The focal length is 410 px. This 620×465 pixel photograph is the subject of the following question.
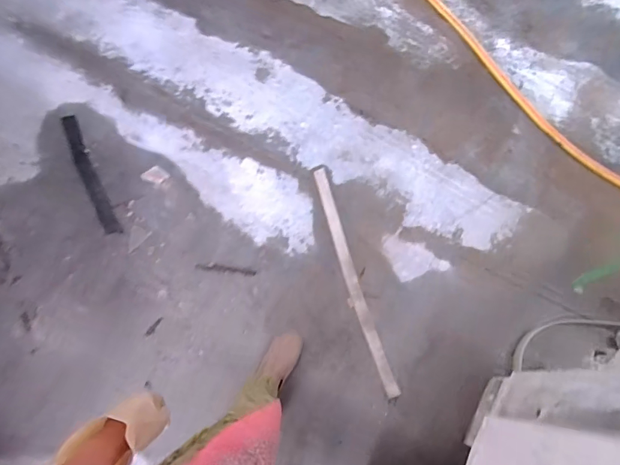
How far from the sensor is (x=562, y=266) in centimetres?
138.3

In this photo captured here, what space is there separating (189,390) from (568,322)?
1.18 metres

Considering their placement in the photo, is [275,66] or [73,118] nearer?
[73,118]

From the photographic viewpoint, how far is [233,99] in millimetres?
1271

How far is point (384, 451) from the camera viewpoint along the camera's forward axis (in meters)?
1.12

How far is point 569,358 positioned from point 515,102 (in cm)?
91.1

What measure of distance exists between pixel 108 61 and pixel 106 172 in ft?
1.17

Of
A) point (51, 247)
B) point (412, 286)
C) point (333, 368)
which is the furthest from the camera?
point (412, 286)

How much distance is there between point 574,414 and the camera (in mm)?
822

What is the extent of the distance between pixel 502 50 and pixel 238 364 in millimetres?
1454

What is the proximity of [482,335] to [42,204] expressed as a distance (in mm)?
1275

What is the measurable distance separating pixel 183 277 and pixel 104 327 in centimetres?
22.0

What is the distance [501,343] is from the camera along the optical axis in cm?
127.7

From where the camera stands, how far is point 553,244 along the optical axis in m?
1.39

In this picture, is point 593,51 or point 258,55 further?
point 593,51

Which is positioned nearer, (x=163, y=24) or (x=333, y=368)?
(x=333, y=368)

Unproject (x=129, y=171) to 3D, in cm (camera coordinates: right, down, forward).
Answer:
(-48.3, -16.3, 110.3)

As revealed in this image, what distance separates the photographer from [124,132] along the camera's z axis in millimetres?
1143

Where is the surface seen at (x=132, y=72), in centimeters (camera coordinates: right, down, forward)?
(-51.7, -46.5, 119.6)

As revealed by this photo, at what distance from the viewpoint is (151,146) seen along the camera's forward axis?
1.15m

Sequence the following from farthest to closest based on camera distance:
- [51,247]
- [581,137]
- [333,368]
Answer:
[581,137]
[333,368]
[51,247]

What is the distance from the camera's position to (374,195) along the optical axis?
4.278 feet

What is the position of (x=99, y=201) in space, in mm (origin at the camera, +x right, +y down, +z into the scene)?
(-540, -81, 1055)
